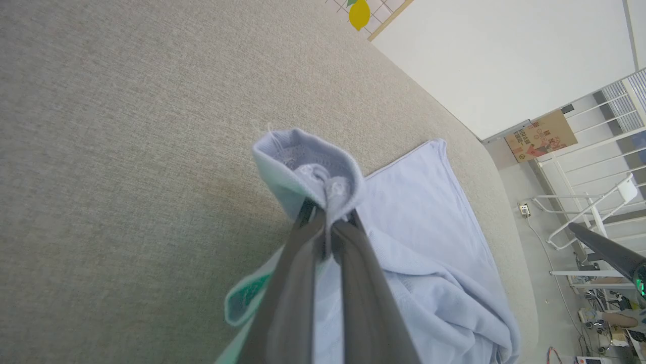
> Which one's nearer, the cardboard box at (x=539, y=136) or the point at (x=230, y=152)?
point at (x=230, y=152)
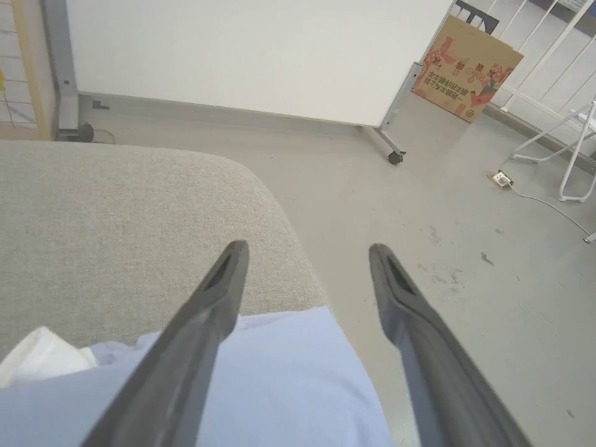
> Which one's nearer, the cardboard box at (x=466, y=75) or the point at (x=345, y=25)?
point at (x=345, y=25)
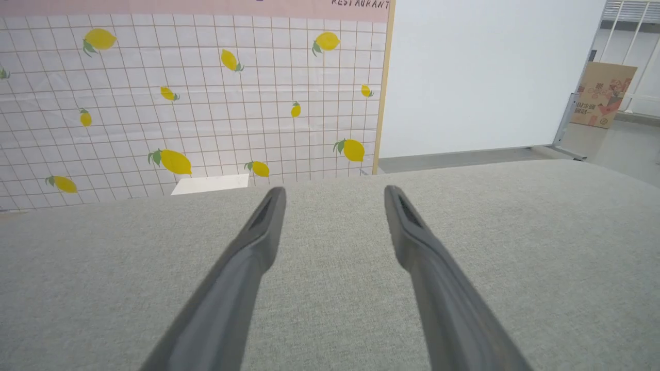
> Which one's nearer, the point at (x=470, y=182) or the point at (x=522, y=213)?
point at (x=522, y=213)
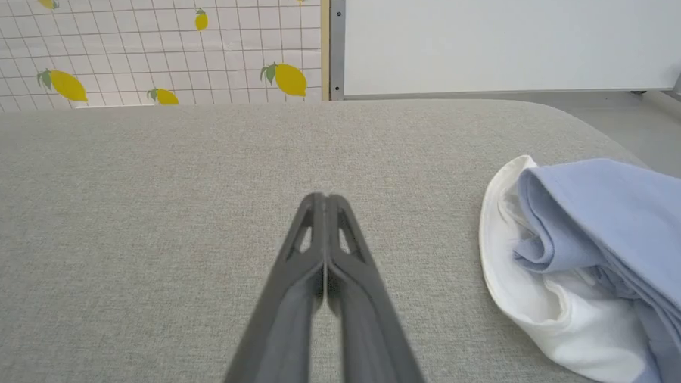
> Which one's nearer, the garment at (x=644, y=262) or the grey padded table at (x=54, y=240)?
garment
